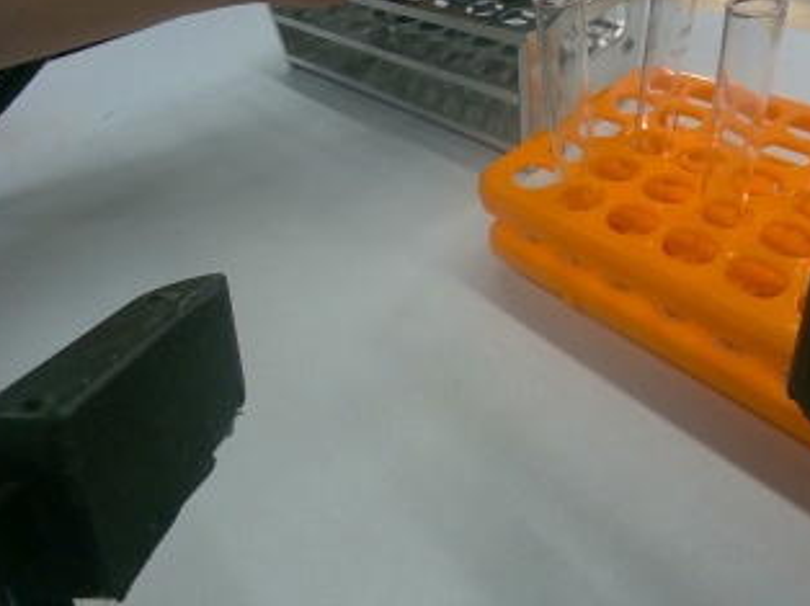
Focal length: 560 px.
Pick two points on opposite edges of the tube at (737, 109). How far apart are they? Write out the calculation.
Real span ≈ 1.5 cm
Opposite edges: (714, 104), (764, 115)
Span in pixels = √((764 - 714)² + (115 - 104)²) = 51 px
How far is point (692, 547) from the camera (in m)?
0.165
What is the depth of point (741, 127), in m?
0.169
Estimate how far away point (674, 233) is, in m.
0.189
